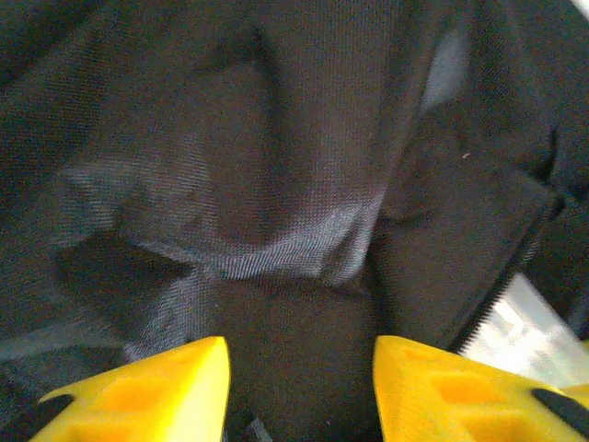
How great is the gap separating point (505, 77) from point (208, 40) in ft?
0.41

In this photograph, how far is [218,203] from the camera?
11.5 cm

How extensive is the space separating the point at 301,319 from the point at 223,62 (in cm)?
9.7

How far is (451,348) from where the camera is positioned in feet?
0.46

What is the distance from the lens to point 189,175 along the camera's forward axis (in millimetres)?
112

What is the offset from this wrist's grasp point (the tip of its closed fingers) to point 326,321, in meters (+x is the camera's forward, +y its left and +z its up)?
(0.049, -0.011, -0.005)

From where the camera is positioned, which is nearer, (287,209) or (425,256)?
(287,209)

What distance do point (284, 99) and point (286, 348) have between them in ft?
0.30

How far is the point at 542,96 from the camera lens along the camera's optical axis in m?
0.17

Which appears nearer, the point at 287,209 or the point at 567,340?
the point at 287,209

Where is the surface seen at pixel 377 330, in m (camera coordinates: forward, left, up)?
(0.147, -0.034, -0.045)

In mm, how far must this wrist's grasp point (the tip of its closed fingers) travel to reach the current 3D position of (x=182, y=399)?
37

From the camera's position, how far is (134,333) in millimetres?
105

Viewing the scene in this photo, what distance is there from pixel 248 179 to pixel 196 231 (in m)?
0.02

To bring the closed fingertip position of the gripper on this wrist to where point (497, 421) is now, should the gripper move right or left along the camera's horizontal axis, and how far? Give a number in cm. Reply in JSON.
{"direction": "right", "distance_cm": 3.1}

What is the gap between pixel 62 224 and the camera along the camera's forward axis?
0.10 metres

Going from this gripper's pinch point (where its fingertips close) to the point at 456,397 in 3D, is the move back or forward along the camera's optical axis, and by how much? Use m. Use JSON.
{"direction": "back", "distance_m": 0.021}

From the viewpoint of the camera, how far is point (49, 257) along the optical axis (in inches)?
4.03

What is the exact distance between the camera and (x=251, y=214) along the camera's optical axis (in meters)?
0.12

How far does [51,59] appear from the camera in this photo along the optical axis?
115 mm

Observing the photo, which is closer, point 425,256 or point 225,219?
point 225,219

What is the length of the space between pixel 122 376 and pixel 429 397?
58 mm

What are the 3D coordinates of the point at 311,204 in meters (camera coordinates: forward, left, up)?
(0.114, -0.005, 0.005)

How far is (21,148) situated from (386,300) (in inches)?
5.50

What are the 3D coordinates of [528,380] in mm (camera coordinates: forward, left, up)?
(67, -44, -30)
